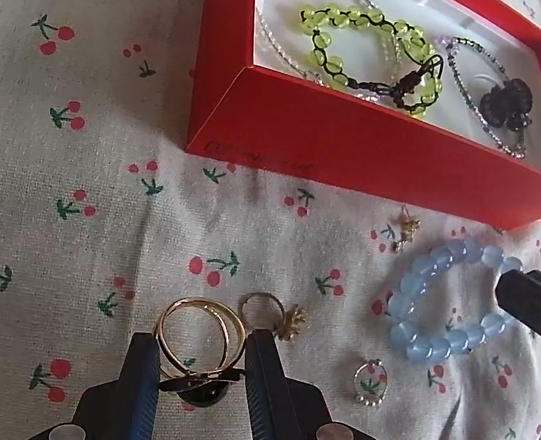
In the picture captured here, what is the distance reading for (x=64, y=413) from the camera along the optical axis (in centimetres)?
12.4

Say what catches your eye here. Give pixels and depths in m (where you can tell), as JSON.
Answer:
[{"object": "green bead bracelet", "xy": [360, 41]}, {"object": "gold double ring", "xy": [200, 330]}, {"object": "charm", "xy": [274, 313], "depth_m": 0.170}, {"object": "gold earring", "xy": [403, 227], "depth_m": 0.203}, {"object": "black hair clip", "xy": [506, 102], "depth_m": 0.194}, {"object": "small silver ring", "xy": [369, 381]}]

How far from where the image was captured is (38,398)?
4.82 inches

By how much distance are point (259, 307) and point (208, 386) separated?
49mm

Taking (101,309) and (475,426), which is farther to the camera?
(475,426)

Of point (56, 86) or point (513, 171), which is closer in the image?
point (56, 86)

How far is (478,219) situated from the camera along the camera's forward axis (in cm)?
22.2

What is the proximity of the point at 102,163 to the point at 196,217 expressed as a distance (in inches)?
1.47

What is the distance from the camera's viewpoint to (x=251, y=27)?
123mm

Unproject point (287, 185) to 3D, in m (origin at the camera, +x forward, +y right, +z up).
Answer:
(0.182, 0.007, 0.013)

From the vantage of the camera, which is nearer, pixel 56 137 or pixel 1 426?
pixel 1 426

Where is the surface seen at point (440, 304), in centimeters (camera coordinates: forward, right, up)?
(20.6, 7.9, -3.8)

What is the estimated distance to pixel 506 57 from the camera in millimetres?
213

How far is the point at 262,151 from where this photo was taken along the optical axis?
0.164 m

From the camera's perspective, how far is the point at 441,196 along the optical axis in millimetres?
195

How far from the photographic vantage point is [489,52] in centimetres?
20.9

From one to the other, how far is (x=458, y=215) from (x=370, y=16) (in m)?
0.104

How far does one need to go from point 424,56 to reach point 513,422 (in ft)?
0.582
